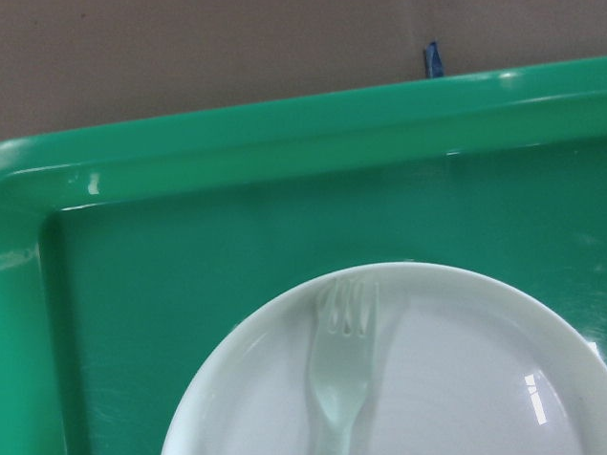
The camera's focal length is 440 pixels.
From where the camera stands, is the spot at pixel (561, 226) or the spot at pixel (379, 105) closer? the spot at pixel (379, 105)
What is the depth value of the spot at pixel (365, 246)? around 7.6 inches
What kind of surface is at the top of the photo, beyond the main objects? It is a plain, greyish-brown surface.
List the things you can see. Green tray, white plate, pale fork, small dark blue object
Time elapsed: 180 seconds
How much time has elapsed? 180 seconds have elapsed.
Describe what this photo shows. A white plate with a pale plastic fork on it sits in a shiny green tray. The tray rests on a greyish-brown surface, and a small dark blue object pokes out from behind its far rim. The plate is cut off by the edge of the picture.
